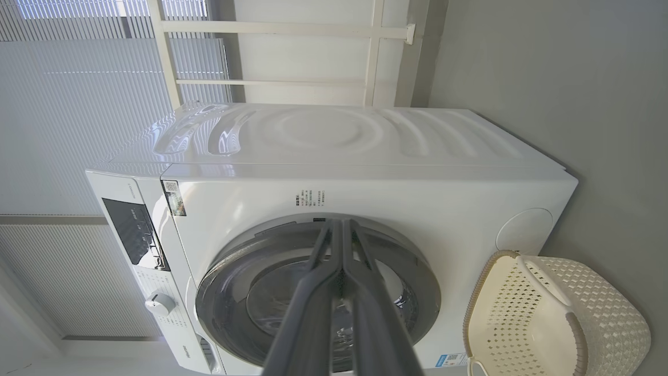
depth of the machine at (x=367, y=147)
=> Roughly 0.507 m.
Tell me if pixel (x=356, y=26) is nearer to the camera than 1.2 m.
=> Yes.
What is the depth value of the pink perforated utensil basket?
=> Pink perforated utensil basket not visible.
hey which is further back, pixel (x=214, y=206) or the basket
=> The basket.
